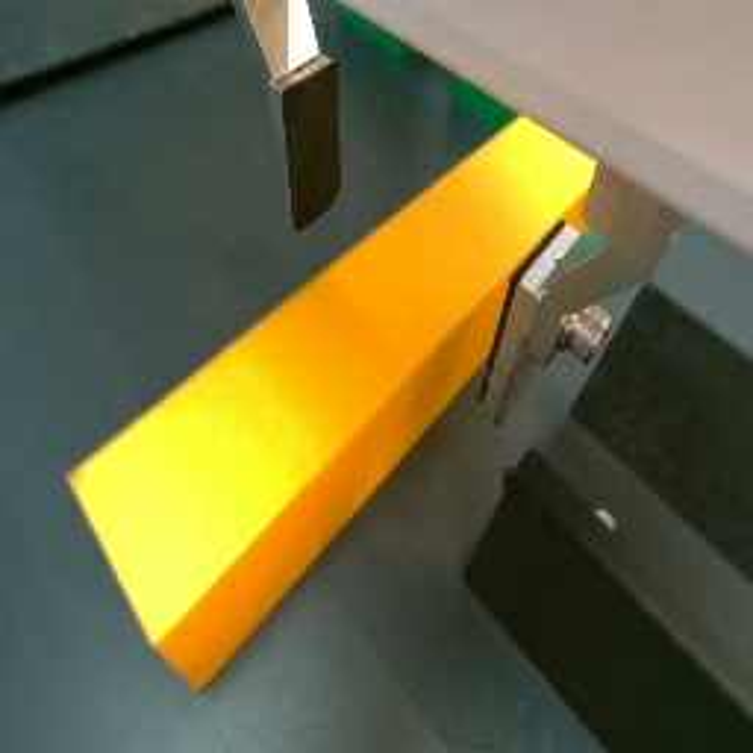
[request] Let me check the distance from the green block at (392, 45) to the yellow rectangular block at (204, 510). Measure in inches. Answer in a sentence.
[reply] The yellow rectangular block at (204, 510) lies at a distance from the green block at (392, 45) of about 10 inches.
